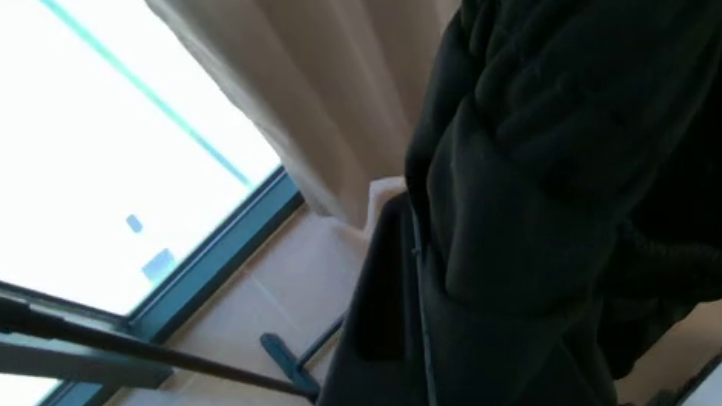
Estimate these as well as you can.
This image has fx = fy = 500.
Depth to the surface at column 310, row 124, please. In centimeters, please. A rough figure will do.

95 cm

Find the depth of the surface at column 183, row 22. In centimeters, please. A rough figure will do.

66 cm

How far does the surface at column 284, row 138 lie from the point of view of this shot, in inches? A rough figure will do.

35 in

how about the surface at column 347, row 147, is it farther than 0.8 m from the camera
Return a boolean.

true

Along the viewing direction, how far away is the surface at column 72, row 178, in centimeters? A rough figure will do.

101 cm

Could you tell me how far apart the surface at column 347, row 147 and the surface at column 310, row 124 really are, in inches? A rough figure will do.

7 in

